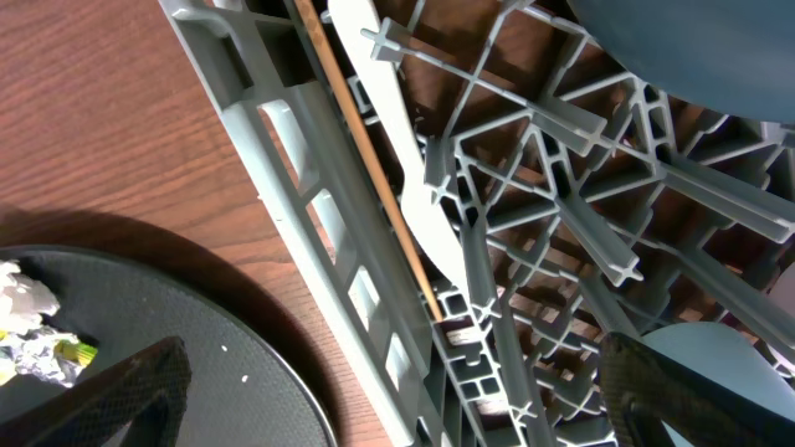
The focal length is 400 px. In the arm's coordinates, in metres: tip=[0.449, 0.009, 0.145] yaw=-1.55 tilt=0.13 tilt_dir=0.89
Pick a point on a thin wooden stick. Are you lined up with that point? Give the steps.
Thin wooden stick: pixel (379, 179)
Going straight down, the gripper lands at: (419, 209)
Offset right in the picture ≈ -0.023 m
Offset up in the picture ≈ 0.013 m
Picture right, in the arm's axes = (cos(yaw), sin(yaw)) = (cos(-1.55), sin(-1.55)) = (0.021, -1.000)
Picture up, in the arm's axes = (-sin(yaw), cos(yaw)) = (1.000, 0.021)
Move = offset right × picture right + offset up × picture up = -0.023 × (0.021, -1.000) + 0.013 × (1.000, 0.021) = (0.013, 0.023) m
Target = tip + move = (0.449, 0.009) + (0.013, 0.023) = (0.462, 0.032) m
Distance to move = √(0.013² + 0.023²) = 0.026 m
Lined up (within 0.02 m)? 0.026 ≥ 0.02, so no
